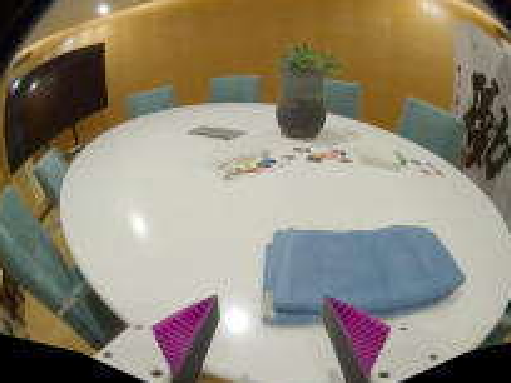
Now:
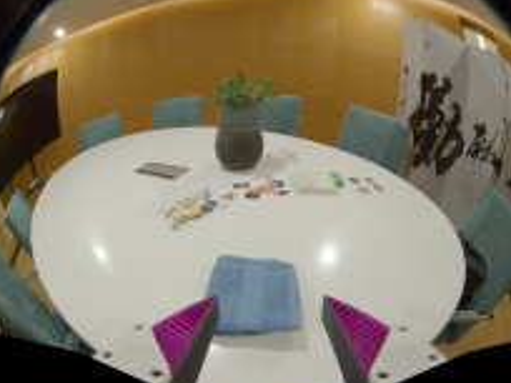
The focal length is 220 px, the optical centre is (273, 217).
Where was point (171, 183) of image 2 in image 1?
[226, 143]
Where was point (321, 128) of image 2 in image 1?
[377, 122]
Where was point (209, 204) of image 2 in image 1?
[267, 161]
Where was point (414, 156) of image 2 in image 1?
[468, 156]
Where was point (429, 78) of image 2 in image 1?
[480, 78]
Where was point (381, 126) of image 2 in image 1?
[439, 119]
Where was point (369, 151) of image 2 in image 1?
[426, 143]
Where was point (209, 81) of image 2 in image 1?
[265, 65]
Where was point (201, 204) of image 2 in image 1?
[258, 160]
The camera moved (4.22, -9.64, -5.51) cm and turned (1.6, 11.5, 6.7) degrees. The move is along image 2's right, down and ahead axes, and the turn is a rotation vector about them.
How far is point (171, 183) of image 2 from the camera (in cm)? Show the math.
Match in image 1: (226, 143)
Lens distortion: too large to triangulate
Estimated depth ≈ 80.3 cm
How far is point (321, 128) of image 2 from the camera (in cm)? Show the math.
Match in image 1: (377, 122)
Lens distortion: too large to triangulate
Estimated depth ≈ 270.5 cm
